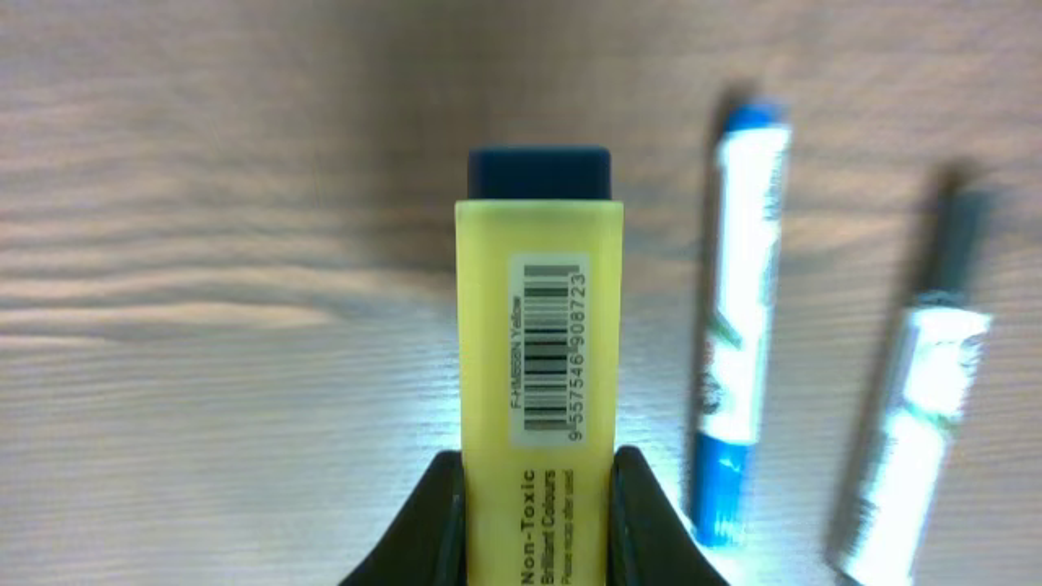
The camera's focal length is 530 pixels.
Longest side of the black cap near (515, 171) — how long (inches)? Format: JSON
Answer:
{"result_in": 0.8}
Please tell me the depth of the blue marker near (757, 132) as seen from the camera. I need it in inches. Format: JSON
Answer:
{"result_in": 6.0}
